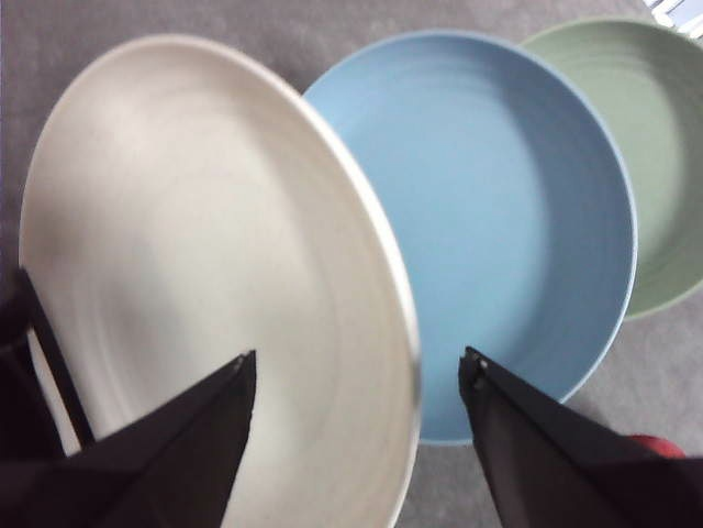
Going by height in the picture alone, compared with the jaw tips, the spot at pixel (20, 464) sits lower.
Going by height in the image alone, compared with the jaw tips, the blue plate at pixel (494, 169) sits higher.
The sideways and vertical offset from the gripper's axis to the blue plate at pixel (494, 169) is 0.067 m right and 0.029 m up.
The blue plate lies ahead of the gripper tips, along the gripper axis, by 0.133 m.
